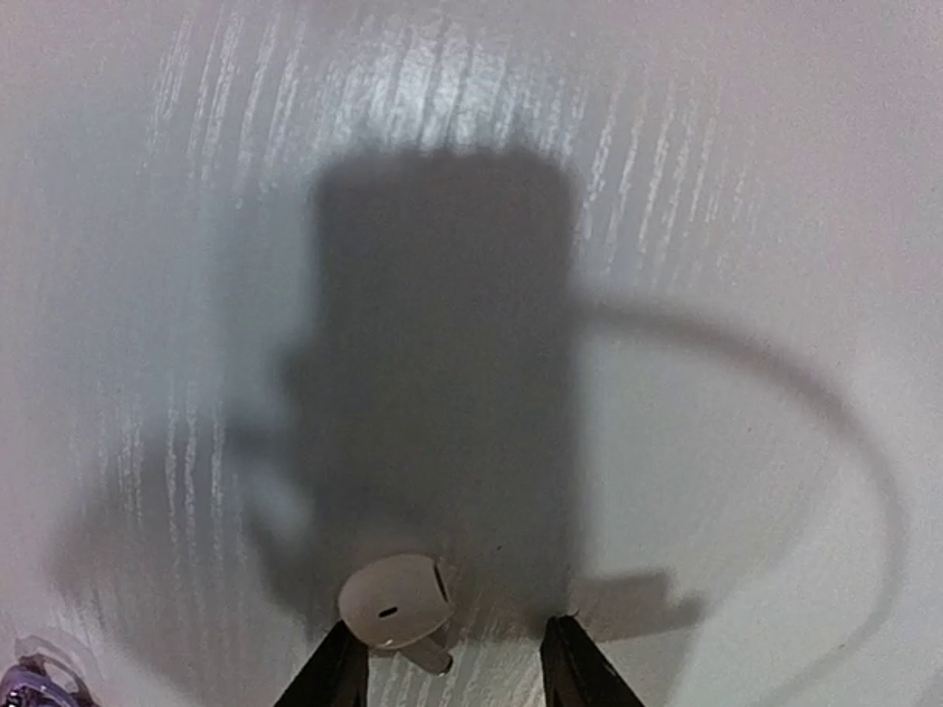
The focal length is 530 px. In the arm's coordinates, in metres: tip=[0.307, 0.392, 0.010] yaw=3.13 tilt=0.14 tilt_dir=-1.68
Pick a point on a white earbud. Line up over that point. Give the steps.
White earbud: at (393, 603)
Going straight down, the gripper lands at: (455, 640)
Offset right in the image ≈ -0.010 m
Offset up in the image ≈ 0.015 m
Image right, in the arm's axes = (cos(yaw), sin(yaw)) = (cos(3.13), sin(3.13)) = (-1.000, 0.012)
Image up, in the arm's axes = (-sin(yaw), cos(yaw)) = (-0.012, -1.000)
Move = offset right * image right + offset up * image up = -0.010 * (-1.000, 0.012) + 0.015 * (-0.012, -1.000) = (0.010, -0.015) m
Goal = tip + move = (0.307, 0.392) + (0.010, -0.015) = (0.317, 0.377) m
Length of the move = sqrt(0.010^2 + (-0.015)^2) = 0.018 m
Lined up to begin with (within 0.02 m)? 0.018 < 0.02, so yes
